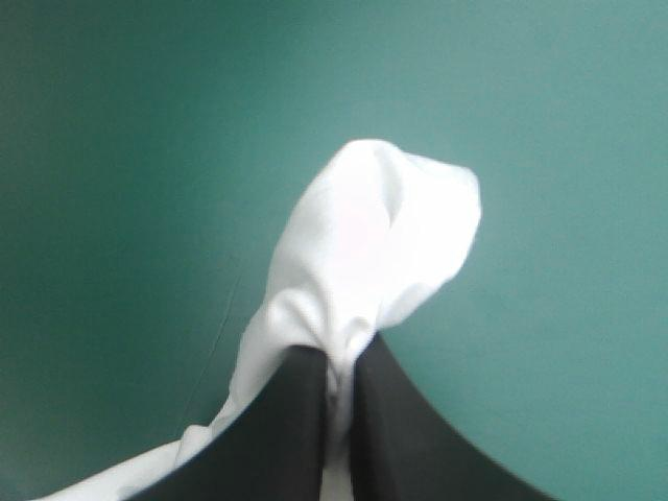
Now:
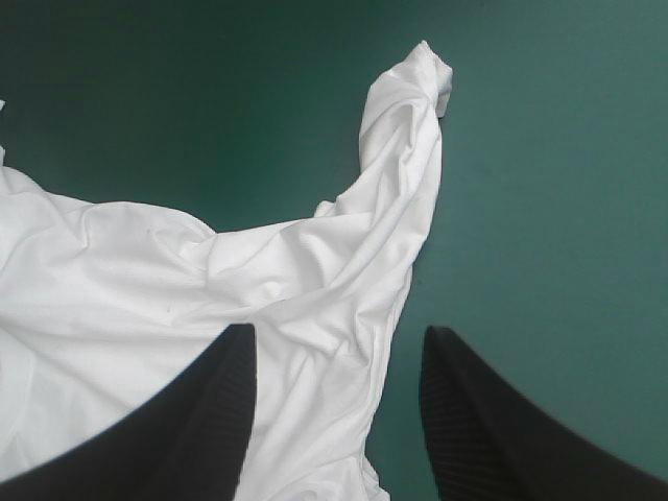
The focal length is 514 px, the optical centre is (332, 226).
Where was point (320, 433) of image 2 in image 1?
out of view
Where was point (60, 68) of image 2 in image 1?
out of view
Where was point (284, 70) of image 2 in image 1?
[106, 142]
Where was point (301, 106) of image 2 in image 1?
[144, 210]
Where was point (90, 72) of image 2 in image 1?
out of view
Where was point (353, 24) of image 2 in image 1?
[224, 47]
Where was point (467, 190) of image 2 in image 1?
[462, 341]
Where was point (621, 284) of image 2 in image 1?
out of view
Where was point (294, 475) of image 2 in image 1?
out of view
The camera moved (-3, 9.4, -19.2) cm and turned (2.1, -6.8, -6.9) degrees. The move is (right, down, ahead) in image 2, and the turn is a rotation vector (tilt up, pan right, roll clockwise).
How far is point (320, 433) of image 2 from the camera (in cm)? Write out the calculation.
In image 1: out of view, so can't triangulate
Depth ≈ 34.6 cm
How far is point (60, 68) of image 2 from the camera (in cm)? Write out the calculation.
In image 1: out of view, so can't triangulate
Depth ≈ 47.3 cm
